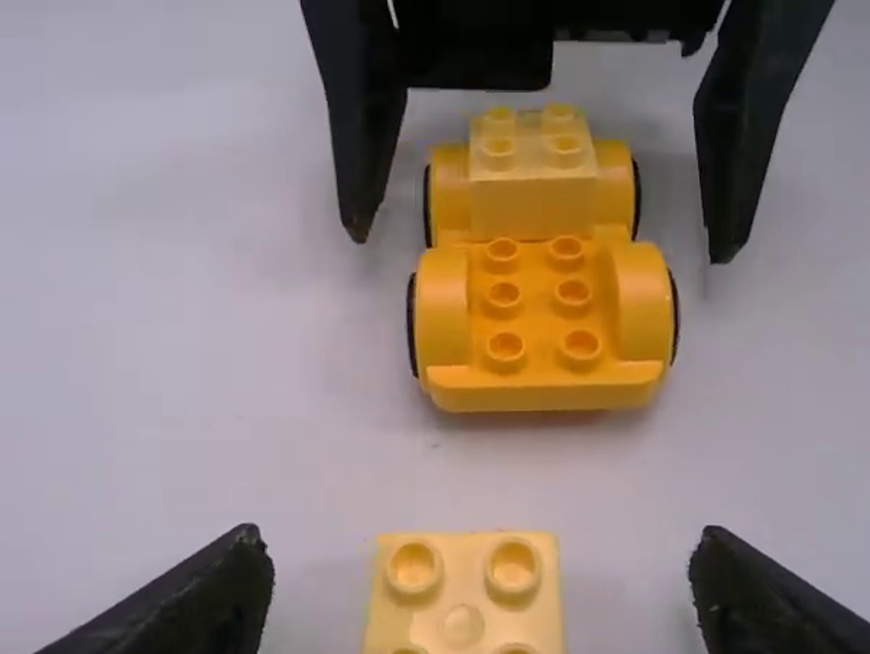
If I'm the end effector, what's the offset to the yellow block at pixel 467,604 from my fingertips? Answer in mm.
left by 2 mm, down by 4 mm, back by 6 mm
